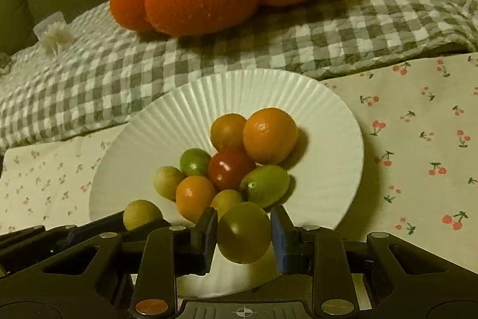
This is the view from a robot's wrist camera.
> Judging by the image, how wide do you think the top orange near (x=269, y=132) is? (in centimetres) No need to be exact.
approximately 4 cm
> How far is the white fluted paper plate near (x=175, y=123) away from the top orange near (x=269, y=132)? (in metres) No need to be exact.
approximately 0.11 m
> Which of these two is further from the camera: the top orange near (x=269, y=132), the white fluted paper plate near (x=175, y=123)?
the white fluted paper plate
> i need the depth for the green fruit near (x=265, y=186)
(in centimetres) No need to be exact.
approximately 20 cm
